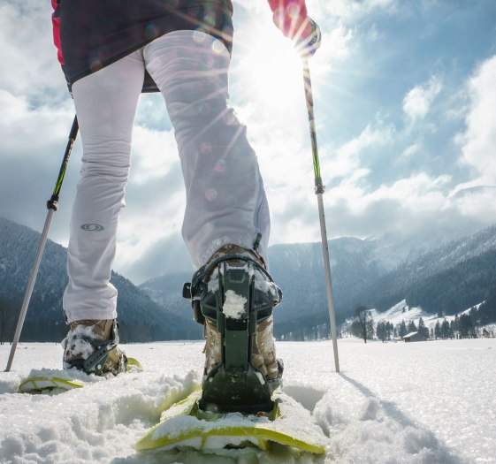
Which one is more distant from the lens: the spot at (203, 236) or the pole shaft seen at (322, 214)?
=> That would be the pole shaft seen at (322, 214).
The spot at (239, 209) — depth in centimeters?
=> Approximately 95 cm.
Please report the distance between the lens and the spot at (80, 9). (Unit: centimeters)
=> About 115 cm.
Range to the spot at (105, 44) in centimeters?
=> Estimated at 112 cm.
